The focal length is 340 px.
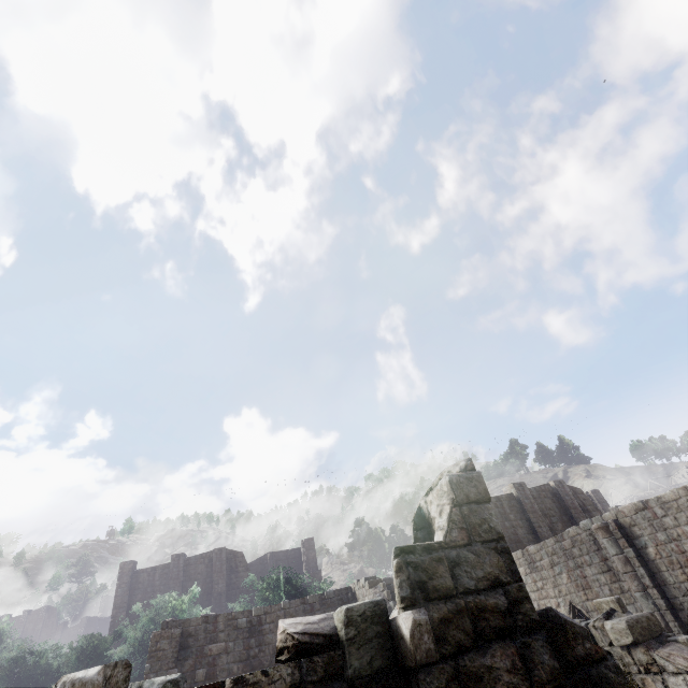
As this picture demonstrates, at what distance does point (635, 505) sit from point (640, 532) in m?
1.12

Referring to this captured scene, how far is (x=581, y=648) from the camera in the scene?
328 centimetres

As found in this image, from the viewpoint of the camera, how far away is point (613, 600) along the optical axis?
710 cm

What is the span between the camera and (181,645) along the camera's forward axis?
16.5 metres

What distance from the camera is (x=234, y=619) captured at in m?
17.7

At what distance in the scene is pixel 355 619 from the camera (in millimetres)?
2908

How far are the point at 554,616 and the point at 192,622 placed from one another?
2001 centimetres

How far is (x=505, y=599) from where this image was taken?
311cm

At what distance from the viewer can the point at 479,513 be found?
3619 mm

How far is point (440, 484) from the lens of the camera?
12.8 feet

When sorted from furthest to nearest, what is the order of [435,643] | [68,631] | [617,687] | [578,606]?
[68,631], [578,606], [617,687], [435,643]

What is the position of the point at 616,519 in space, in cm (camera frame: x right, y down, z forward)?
(1223, 789, 1544)

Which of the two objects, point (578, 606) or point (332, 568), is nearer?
point (578, 606)

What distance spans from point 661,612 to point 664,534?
9.61 ft

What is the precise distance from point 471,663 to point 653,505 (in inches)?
672

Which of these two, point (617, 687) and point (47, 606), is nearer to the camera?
point (617, 687)

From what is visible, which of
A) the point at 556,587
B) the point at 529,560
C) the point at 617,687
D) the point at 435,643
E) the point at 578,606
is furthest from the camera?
the point at 529,560

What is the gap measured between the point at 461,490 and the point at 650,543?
55.8ft

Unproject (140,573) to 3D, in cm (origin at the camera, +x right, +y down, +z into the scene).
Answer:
(-2123, 2391, 3584)

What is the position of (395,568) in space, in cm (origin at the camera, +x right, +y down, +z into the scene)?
(45, 199, 305)

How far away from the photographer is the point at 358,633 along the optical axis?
2.85m

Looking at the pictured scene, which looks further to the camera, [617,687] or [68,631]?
[68,631]

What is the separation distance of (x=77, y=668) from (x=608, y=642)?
33.3 m
